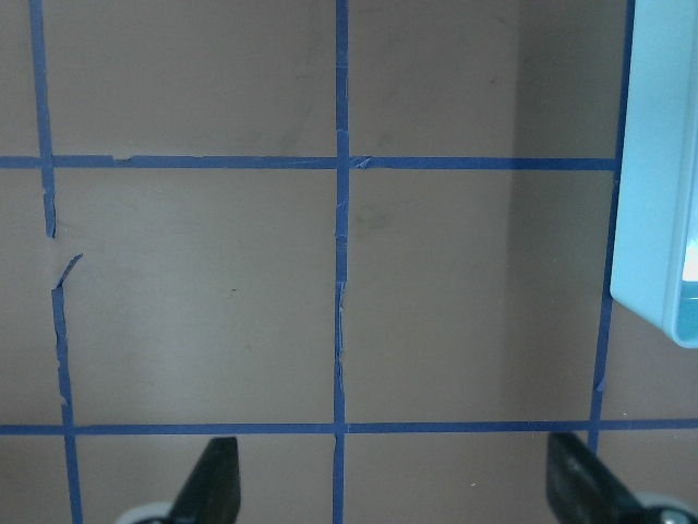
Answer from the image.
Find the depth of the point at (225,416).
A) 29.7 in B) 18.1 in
B
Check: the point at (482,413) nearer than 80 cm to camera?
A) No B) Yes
B
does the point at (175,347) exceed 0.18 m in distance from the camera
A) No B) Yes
B
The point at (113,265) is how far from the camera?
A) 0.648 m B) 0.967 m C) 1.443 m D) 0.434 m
D
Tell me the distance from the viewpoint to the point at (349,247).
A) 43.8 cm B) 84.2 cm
A
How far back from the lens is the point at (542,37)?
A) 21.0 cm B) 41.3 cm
B
